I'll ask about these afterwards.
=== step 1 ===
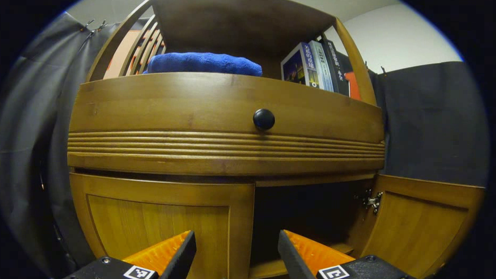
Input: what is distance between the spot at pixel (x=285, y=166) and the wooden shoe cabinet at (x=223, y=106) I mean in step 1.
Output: 4.4 in
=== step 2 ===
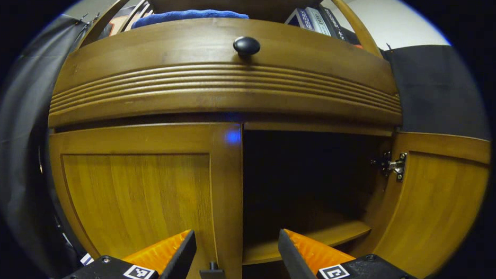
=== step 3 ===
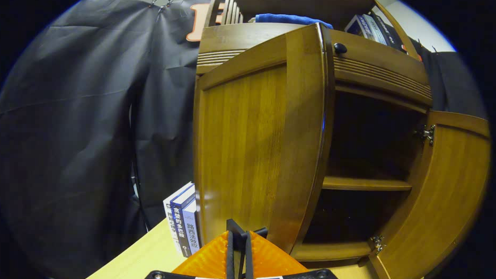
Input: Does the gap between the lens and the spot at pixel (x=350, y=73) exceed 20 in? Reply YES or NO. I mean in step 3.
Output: NO
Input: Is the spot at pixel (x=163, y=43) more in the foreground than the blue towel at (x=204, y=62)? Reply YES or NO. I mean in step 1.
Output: NO
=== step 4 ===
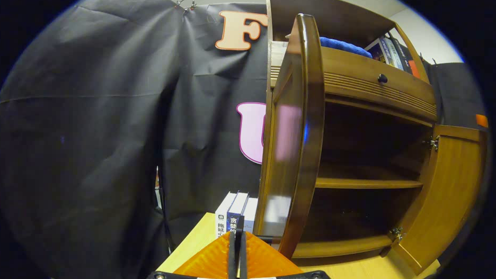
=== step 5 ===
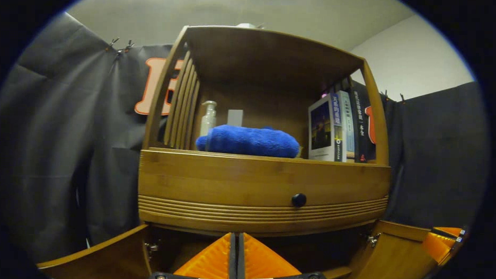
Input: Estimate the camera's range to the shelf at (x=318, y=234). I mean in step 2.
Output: 9.1 in
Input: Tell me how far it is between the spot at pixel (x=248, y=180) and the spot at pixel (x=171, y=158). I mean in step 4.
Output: 14.0 in
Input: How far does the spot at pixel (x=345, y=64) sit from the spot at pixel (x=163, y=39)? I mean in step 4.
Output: 26.8 in
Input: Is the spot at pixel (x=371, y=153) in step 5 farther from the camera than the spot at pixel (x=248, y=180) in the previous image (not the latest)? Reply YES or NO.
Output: NO
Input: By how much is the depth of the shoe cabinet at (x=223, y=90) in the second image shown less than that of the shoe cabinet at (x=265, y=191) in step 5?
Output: 4.0 in
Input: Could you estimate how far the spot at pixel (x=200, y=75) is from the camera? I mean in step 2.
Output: 5.7 in
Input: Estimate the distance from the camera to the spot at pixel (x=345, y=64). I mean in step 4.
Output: 12.2 in
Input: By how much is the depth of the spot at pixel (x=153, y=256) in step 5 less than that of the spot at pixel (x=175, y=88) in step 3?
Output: 16.8 in
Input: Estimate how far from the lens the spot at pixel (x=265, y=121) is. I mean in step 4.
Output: 14.2 in
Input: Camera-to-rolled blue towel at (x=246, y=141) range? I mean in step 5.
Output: 11.4 in
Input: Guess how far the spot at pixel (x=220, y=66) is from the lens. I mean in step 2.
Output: 5.8 in
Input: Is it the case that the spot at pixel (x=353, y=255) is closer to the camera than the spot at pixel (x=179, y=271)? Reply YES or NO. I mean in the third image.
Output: NO
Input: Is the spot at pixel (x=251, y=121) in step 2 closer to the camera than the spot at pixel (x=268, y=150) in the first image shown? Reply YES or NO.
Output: YES
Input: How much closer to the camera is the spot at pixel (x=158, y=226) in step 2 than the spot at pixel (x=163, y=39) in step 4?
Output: 15.2 in
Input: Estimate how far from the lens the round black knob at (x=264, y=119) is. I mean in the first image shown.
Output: 7.3 in
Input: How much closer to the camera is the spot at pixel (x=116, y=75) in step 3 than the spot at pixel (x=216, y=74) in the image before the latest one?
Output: 8.8 in
